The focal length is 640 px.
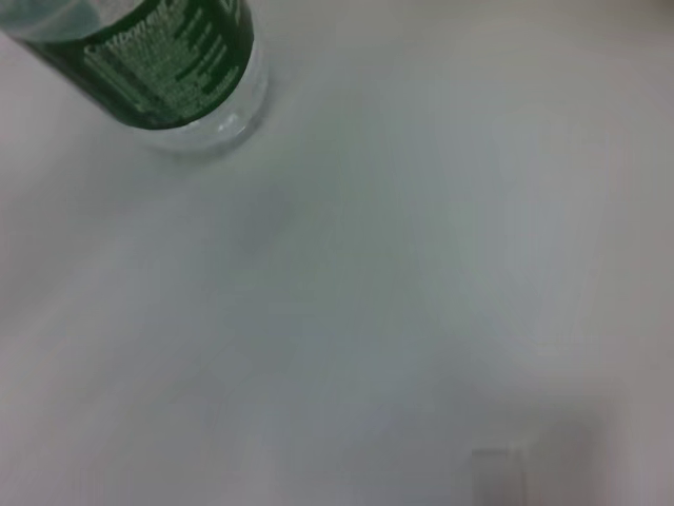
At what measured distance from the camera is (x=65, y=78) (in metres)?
0.172

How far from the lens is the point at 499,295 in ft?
0.660

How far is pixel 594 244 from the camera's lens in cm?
20.0

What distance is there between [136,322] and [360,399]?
3.21 inches

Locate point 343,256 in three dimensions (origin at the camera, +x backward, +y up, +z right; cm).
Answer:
(-21.2, -0.1, 0.0)

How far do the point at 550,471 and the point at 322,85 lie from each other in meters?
0.146

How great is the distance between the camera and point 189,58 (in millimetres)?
175

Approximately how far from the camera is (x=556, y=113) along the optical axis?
0.210 meters

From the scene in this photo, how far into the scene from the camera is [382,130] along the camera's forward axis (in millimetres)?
219

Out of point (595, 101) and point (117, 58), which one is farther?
point (595, 101)

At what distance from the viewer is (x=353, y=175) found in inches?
8.57

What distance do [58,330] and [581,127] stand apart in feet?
0.621

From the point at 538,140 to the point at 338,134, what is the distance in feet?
0.219

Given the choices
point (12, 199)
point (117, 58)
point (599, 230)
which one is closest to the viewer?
point (117, 58)

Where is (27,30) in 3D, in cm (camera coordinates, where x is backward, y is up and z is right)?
(-14.9, 5.2, -7.3)

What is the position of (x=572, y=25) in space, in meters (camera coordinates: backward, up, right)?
(-0.216, 0.077, 0.076)

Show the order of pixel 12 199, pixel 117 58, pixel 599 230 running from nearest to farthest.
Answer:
pixel 117 58
pixel 599 230
pixel 12 199

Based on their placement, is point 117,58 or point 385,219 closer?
point 117,58

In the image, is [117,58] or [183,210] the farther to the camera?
[183,210]

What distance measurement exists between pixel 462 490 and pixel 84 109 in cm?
18.8

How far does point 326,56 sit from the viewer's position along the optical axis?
0.750ft

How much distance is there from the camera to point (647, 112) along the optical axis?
20.6cm

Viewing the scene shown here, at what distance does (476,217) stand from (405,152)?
3.3 cm
